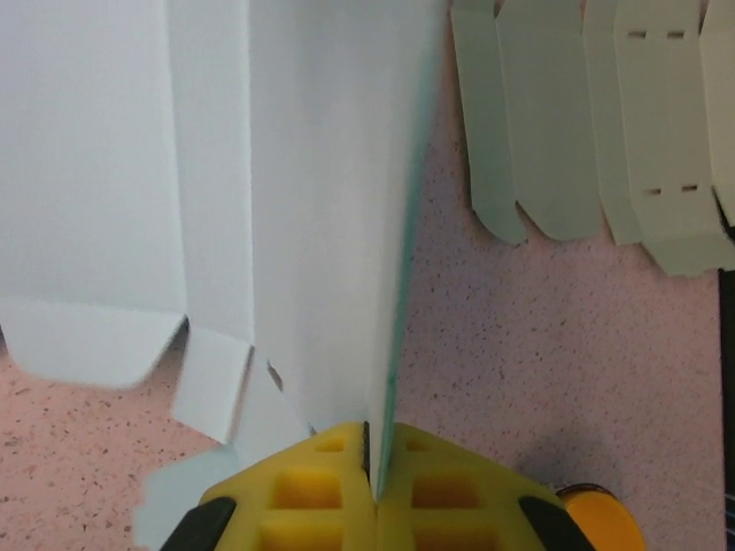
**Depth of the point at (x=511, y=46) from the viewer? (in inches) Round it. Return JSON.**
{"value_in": 14}

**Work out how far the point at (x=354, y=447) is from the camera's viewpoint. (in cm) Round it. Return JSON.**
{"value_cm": 8}

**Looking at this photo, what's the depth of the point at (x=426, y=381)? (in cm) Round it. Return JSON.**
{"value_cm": 33}

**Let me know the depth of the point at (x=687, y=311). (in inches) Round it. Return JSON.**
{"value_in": 17}

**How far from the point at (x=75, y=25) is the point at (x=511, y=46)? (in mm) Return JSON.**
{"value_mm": 297}

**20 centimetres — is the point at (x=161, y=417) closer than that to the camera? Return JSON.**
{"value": false}

